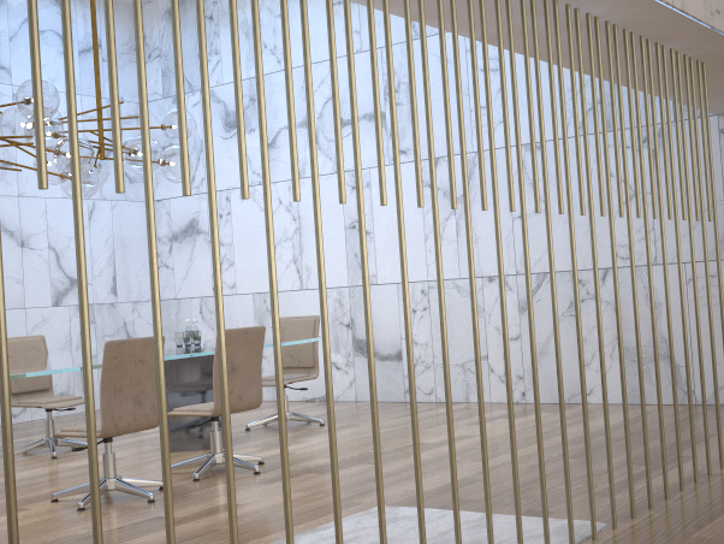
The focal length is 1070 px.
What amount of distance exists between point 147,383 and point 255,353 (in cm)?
103

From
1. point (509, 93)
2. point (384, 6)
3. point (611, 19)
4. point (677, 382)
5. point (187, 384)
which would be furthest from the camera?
point (509, 93)

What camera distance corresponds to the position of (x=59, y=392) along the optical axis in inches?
472

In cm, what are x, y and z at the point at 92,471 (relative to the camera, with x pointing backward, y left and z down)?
(-250, 64, 47)

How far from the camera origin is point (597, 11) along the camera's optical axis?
5404mm

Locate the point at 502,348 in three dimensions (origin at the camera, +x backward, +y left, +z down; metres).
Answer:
(-10.60, -1.37, 0.75)

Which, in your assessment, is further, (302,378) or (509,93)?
(509,93)

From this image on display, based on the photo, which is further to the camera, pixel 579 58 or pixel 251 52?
pixel 251 52

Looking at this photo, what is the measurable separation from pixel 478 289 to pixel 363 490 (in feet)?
15.2

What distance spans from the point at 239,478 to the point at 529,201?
15.1ft

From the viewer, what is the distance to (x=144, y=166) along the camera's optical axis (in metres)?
2.71

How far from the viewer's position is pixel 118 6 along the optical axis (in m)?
13.1

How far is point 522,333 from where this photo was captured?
10.5 m

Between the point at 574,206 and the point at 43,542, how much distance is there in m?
6.28

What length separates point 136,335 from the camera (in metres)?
13.0

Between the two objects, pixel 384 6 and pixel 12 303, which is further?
pixel 12 303

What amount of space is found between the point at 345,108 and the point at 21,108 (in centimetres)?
525

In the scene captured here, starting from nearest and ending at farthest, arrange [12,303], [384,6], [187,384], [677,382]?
[384,6] → [187,384] → [677,382] → [12,303]

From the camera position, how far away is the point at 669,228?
9.65 m

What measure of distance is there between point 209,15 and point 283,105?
162 cm

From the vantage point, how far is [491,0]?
5.03m

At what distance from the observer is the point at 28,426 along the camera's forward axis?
1107cm

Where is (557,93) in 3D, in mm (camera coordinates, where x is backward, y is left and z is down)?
(-10214, -1842, -1690)
